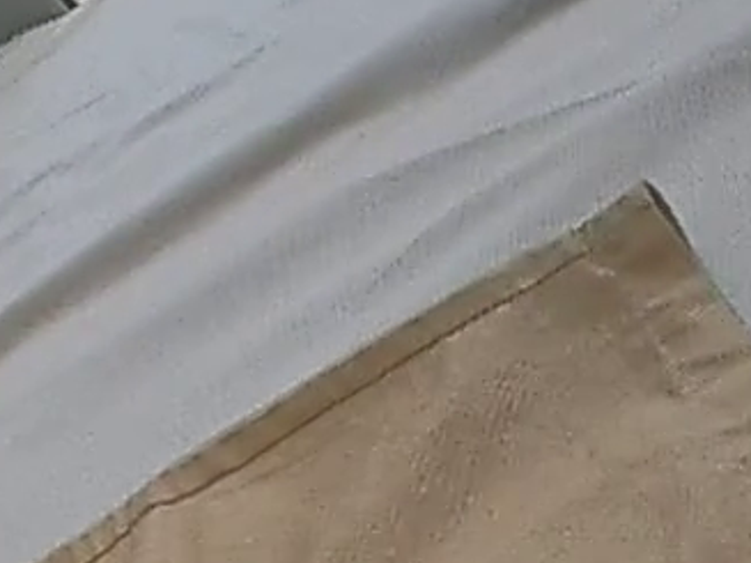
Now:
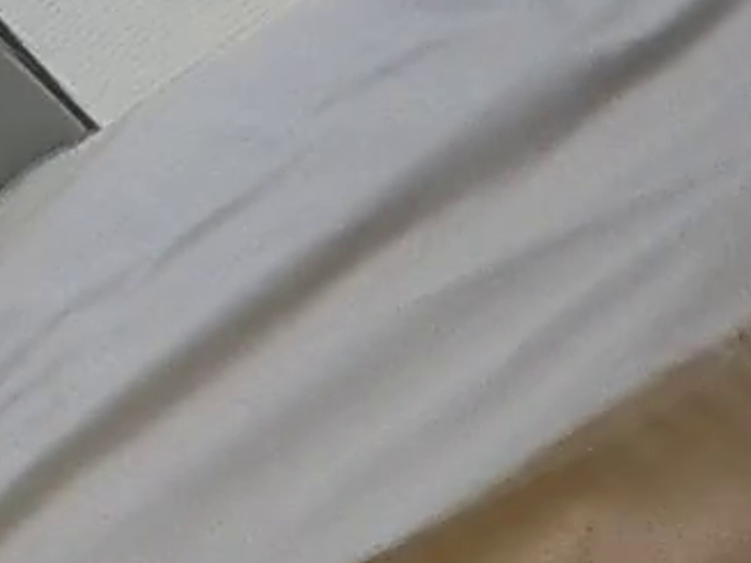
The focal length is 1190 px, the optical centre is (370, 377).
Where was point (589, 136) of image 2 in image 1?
[502, 55]
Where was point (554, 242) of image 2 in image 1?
[458, 146]
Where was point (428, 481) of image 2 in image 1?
[329, 338]
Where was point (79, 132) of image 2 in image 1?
[58, 7]
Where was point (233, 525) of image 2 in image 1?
[169, 368]
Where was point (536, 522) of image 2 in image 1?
[400, 372]
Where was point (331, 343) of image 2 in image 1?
[266, 219]
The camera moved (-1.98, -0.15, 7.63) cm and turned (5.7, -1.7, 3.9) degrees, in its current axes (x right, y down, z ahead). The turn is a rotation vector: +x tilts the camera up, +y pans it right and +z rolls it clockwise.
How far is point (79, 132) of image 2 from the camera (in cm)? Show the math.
In image 1: (58, 7)
Lens distortion: too large to triangulate
Estimated depth ~ 128.6 cm
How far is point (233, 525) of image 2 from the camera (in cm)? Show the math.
In image 1: (169, 368)
Lens distortion: small
Without the rotation = (169, 368) rotated by (-5.7, 1.7, -3.9) degrees = (208, 499)
Shift in y = 499 - 525 = -26 px
Pixels from centre = 499 - 377 = 122 px
Depth = (focal length * move down - pixels from centre * move ahead) / shift = (1190 * (-0.15) - 122 * 7.63) / (-26) = (-178.5 - 930.86) / (-26) = -1109.36 / (-26) = 42.7 cm
